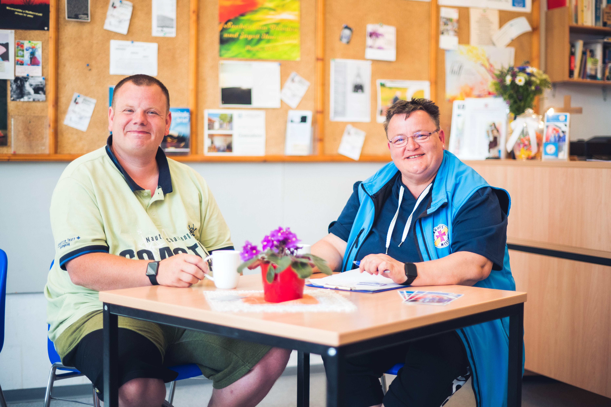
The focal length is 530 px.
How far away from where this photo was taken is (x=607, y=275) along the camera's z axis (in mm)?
2395

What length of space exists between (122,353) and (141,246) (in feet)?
1.21

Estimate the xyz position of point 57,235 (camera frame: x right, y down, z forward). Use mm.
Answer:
(-752, 96, 1604)

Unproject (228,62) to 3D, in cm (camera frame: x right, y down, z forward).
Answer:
(-43, -78, 295)

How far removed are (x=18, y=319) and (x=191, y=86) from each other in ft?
4.98

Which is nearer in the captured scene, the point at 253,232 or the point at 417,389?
the point at 417,389

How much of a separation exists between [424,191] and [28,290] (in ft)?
6.85

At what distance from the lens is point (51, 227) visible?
263 cm

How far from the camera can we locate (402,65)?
3.22 m

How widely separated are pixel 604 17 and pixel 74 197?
3.51m

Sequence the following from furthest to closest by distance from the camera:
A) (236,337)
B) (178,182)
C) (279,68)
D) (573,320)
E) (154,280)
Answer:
(279,68)
(573,320)
(178,182)
(154,280)
(236,337)

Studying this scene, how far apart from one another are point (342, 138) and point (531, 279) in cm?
130

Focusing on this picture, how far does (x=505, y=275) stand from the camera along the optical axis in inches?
68.4

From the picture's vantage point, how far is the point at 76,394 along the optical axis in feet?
9.31

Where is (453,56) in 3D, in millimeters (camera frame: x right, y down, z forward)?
(924, -913, 3303)

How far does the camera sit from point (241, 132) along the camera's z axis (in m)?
2.99

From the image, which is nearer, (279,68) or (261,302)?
(261,302)

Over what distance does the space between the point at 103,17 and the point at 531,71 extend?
7.71 ft

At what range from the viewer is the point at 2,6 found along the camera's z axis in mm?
2643

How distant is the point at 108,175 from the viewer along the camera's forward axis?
5.79 ft

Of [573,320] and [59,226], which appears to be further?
[573,320]

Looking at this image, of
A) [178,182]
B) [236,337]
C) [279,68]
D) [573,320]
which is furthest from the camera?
[279,68]

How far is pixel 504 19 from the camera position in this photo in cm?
338
